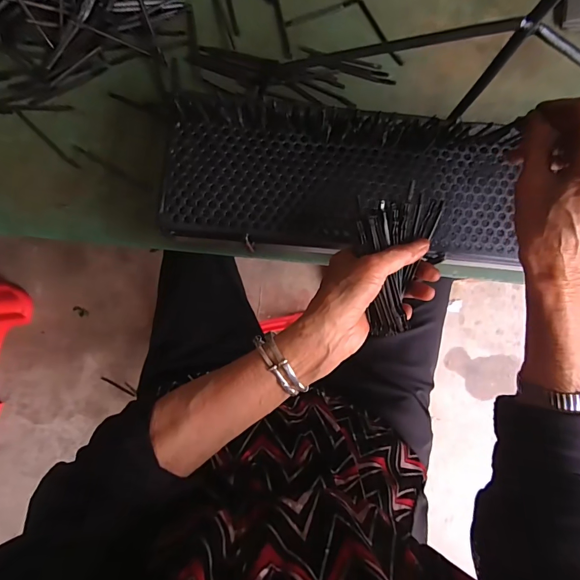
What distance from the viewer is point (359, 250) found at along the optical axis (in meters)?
0.324

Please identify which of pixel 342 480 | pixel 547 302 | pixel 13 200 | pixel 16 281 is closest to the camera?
pixel 547 302

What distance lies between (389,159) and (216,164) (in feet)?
0.600

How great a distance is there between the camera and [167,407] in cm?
30.5

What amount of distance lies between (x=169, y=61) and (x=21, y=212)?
265 millimetres

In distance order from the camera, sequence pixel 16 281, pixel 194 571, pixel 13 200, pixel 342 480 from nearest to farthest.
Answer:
pixel 194 571 → pixel 342 480 → pixel 13 200 → pixel 16 281

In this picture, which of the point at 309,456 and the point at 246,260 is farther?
the point at 246,260

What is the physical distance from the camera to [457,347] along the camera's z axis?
1076mm

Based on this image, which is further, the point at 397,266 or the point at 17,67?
the point at 17,67

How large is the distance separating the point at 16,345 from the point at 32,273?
20.4 cm

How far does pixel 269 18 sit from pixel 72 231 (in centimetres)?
37.2

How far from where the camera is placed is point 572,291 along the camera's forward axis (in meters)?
0.289

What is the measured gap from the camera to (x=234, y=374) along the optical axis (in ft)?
0.991

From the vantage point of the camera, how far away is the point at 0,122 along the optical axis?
1.524 feet

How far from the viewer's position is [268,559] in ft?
0.766

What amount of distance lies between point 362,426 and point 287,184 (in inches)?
11.63

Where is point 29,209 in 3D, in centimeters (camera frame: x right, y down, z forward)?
(-31.9, -9.8, 45.7)

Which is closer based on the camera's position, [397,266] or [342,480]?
[397,266]

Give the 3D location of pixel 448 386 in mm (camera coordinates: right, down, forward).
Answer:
(462, 281, 1079)

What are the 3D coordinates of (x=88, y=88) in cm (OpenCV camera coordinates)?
(-25.6, -25.7, 47.0)

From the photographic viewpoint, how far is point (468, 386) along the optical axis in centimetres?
104.9

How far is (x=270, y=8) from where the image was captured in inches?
18.75

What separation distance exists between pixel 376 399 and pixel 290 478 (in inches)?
7.70
